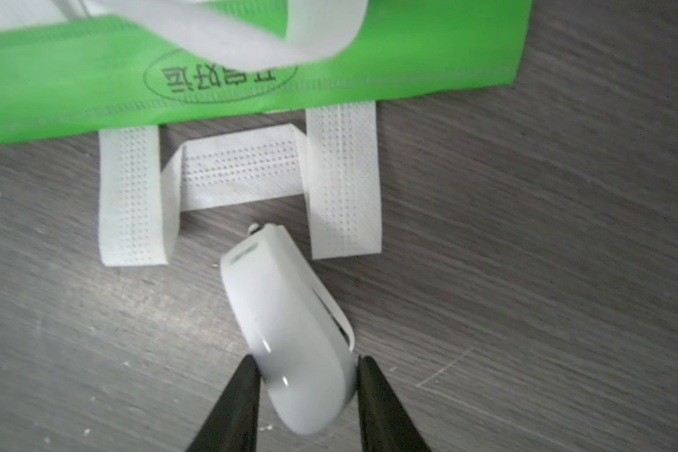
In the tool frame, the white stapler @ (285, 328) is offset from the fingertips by 1.0 cm to the left, 1.9 cm up and 0.1 cm back.
